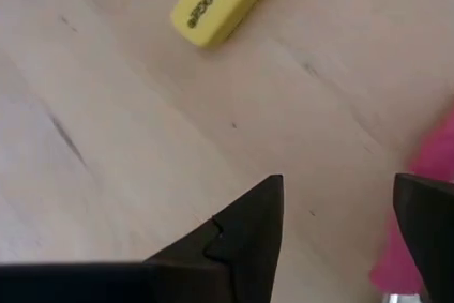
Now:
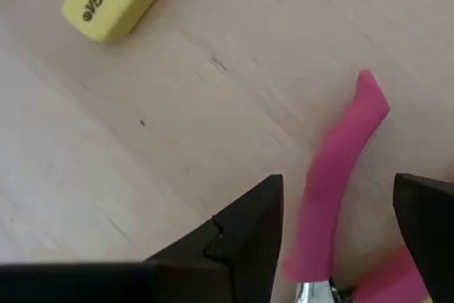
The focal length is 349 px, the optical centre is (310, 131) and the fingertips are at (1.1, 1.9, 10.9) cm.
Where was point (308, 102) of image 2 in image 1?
[402, 113]
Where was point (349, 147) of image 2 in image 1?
[446, 159]
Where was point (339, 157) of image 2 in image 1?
[435, 169]
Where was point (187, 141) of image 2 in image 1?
[275, 145]
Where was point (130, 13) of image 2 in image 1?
[229, 21]
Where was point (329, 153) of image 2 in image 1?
[422, 164]
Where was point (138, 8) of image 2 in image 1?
[237, 16]
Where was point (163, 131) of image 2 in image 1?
[252, 133]
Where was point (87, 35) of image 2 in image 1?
[190, 41]
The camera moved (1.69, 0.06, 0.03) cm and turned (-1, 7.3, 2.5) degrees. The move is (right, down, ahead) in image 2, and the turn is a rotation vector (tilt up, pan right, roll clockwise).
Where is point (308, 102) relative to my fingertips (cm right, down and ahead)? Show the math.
In image 1: (402, 113)
Lens distortion: small
Corrected for the turn = (402, 113) rotated by (1, -7.3, -2.5) degrees = (355, 104)
Disparity in x = 355 − 308 = 47 px
Pixels from centre = 355 − 310 = 45 px
Depth = (focal length × move right − pixels from centre × move ahead) ÷ disparity = (349 × 1.69 − 45 × 0.03) ÷ 47 = (589.81 − 1.35) ÷ 47 = 588.46 ÷ 47 = 12.5 cm
Right of the camera = (x − centre x) × depth ÷ focal length = (308 − 310) × 12.5 ÷ 349 = -0.1 cm
Down from the camera = (y − centre y) × depth ÷ focal length = (102 − 131) × 12.5 ÷ 349 = -1.0 cm
Offset = (right, down, depth) − fingertips = (-0.1, -1.0, 12.5) − (1.1, 1.9, 10.9) = (-1.2, -2.9, 1.6) cm
Would the fingertips close on that exact spot? no
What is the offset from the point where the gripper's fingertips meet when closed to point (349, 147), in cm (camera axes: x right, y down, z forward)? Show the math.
In image 1: (446, 159)
Lens distortion: small
Corrected for the turn = (446, 159) rotated by (1, -7.3, -2.5) degrees = (398, 147)
Disparity in x = 398 − 349 = 49 px
Pixels from centre = 398 − 310 = 88 px
Depth = (focal length × move right − pixels from centre × move ahead) ÷ disparity = (349 × 1.69 − 88 × 0.03) ÷ 49 = (589.81 − 2.64) ÷ 49 = 587.17 ÷ 49 = 12.0 cm
Right of the camera = (x − centre x) × depth ÷ focal length = (349 − 310) × 12.0 ÷ 349 = 1.3 cm
Down from the camera = (y − centre y) × depth ÷ focal length = (147 − 131) × 12.0 ÷ 349 = 0.6 cm
Offset = (right, down, depth) − fingertips = (1.3, 0.6, 12.0) − (1.1, 1.9, 10.9) = (0.2, -1.3, 1.1) cm
Would the fingertips close on that exact spot? maybe
